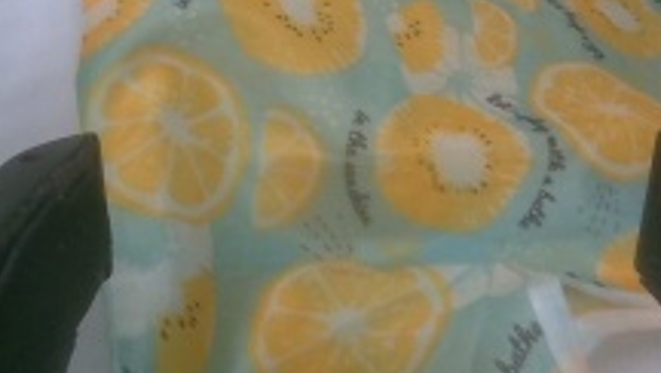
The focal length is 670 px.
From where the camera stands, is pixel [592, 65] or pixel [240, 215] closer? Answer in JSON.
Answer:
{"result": "pixel [240, 215]"}
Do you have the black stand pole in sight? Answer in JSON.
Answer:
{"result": false}
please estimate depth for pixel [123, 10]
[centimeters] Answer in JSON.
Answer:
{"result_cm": 18.1}
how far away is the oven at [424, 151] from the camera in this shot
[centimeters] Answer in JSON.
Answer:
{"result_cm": null}
